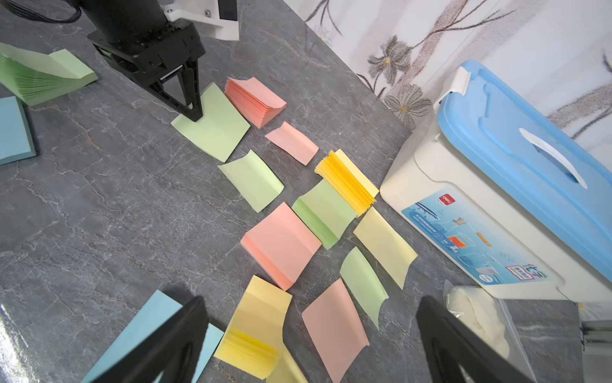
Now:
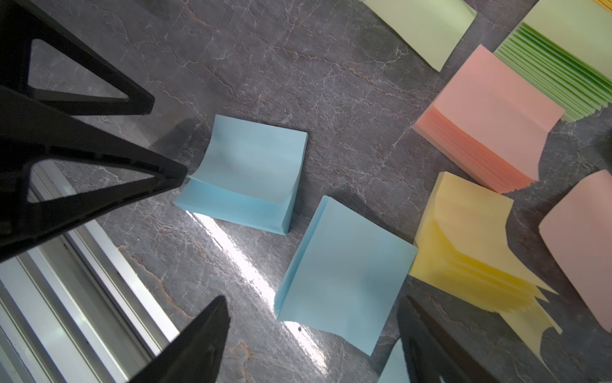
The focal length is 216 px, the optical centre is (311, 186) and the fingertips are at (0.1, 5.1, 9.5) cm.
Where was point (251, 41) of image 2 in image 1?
[135, 168]
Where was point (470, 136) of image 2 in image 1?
[265, 254]
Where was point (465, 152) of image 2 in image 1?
[264, 263]
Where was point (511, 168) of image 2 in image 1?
[284, 276]
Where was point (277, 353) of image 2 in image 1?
out of view
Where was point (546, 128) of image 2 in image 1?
[312, 252]
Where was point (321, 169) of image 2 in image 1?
[164, 269]
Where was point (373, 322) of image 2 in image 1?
out of view
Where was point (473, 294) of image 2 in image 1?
[250, 364]
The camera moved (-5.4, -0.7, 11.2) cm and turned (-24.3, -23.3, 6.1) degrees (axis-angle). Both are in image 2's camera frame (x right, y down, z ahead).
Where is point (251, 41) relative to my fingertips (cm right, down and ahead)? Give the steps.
In image 1: (135, 168)
Lens distortion: small, but non-square pixels can throw off triangulation
Depth by eye: about 19.6 cm
Right of the camera: about -5.5 cm
Down from the camera: about -12.2 cm
From the fingertips = (right, down, depth) - fingertips = (-5.5, -12.2, 19.6) - (0.1, 5.1, 9.5) = (-5.6, -17.3, 10.1) cm
If I closed now, would that point be between the fingertips? no
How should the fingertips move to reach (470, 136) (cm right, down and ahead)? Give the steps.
In image 1: (265, 254)
Lens distortion: small
With the camera's turn undone = (265, 254) rotated by (24.3, 23.3, -6.1) degrees = (358, 159)
Parallax in x = 358 - 470 = -112 px
Pixels from centre = 358 - 311 = 47 px
Depth = (focal length * move right - pixels from centre * move ahead) / parallax = (216 * (-5.4) - 47 * 11.2) / (-112) = (-1166.4 - 526.4) / (-112) = -1692.8 / (-112) = 15.1 cm
Right of the camera: about 11.1 cm
Down from the camera: about -3.3 cm
From the fingertips = (right, down, depth) - fingertips = (11.1, -3.3, 15.1) - (0.1, 5.1, 9.5) = (11.0, -8.4, 5.6) cm
If I closed now, would that point be between the fingertips? no
